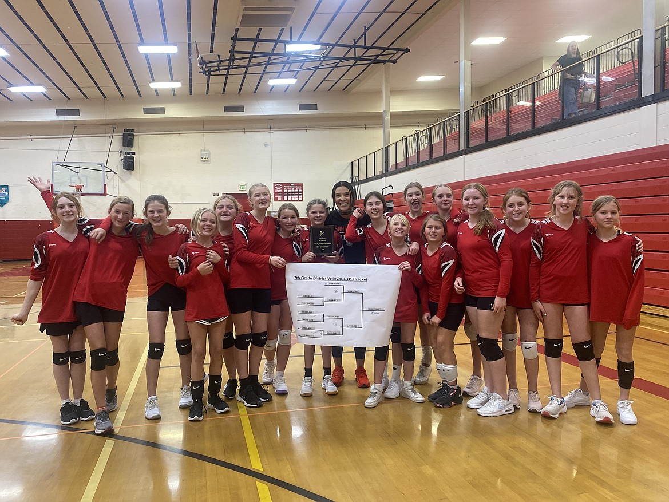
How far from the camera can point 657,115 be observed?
6.37 m

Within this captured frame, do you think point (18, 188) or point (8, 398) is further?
point (18, 188)

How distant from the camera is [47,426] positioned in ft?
10.6

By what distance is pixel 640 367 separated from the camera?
420 cm

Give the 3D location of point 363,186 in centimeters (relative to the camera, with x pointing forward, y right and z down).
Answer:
(1820, 119, -269)

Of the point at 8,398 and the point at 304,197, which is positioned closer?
the point at 8,398

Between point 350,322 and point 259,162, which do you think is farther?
point 259,162

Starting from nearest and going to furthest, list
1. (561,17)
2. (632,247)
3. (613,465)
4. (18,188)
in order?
(613,465), (632,247), (561,17), (18,188)

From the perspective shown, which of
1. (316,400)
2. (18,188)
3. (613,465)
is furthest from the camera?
(18,188)

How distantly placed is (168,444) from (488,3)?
12.0 meters

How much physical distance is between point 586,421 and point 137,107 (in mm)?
18920

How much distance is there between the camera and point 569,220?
3.12 meters

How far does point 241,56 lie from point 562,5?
9416 mm

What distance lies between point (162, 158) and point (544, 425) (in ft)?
59.9

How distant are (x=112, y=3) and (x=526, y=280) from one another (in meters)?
11.4

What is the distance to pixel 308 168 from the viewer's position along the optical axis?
62.0 ft

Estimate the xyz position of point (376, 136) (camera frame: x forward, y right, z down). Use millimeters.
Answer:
(19142, 1827, -5006)

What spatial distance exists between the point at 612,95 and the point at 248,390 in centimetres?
738

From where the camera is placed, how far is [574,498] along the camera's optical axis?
2.21m

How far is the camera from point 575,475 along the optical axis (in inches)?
95.1

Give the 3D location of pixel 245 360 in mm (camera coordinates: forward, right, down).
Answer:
(3462, -707, 866)

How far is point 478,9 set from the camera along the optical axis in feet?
36.8

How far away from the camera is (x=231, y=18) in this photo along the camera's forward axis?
11233 millimetres
